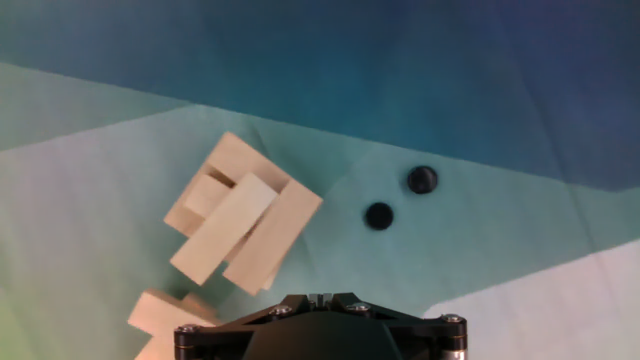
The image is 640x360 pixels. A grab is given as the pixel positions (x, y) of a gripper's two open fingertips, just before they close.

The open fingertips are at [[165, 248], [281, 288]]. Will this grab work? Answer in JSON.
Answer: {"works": true}

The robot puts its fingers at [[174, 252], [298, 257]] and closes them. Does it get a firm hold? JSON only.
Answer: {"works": true}

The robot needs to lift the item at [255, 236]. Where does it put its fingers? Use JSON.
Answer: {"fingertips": [[184, 179], [290, 253]]}

